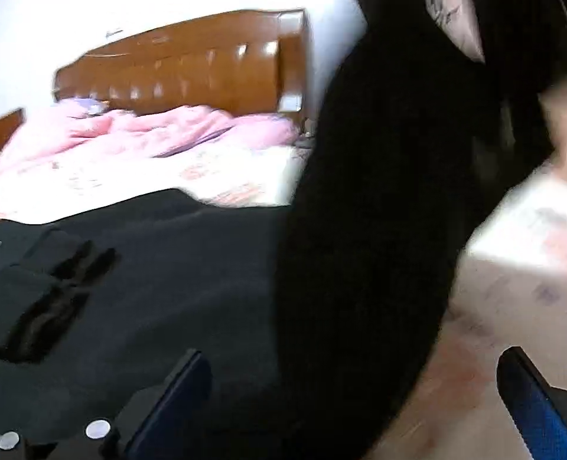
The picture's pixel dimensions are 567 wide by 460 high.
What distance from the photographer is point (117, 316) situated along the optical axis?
241 mm

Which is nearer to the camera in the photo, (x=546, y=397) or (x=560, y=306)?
(x=546, y=397)

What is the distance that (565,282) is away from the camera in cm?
21.8

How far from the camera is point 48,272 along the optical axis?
9.43 inches

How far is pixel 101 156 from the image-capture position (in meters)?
1.105

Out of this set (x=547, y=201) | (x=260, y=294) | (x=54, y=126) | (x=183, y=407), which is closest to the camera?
(x=183, y=407)

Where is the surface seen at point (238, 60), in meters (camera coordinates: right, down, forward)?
(-0.263, -0.879, 1.753)

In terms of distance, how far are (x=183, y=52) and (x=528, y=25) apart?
6.822 feet

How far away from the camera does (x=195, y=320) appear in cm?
22.5

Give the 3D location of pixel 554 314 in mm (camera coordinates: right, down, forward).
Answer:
(180, 56, 190)

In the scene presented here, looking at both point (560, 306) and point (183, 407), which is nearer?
point (183, 407)

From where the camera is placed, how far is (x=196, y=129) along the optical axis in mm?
1400

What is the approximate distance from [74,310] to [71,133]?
59.24 inches

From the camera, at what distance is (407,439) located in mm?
142

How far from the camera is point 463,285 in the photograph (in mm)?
237

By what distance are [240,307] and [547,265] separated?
0.800 feet

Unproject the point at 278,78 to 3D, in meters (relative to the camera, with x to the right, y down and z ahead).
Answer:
(-0.050, -0.769, 1.752)

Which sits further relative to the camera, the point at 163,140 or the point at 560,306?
the point at 163,140

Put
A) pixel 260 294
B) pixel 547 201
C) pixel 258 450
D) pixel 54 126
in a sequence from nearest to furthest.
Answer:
pixel 258 450 → pixel 260 294 → pixel 547 201 → pixel 54 126

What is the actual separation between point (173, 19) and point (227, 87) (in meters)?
0.642

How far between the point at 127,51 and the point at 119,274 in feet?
7.061

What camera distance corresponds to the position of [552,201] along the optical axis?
13.54 inches

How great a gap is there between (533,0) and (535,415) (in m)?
0.114
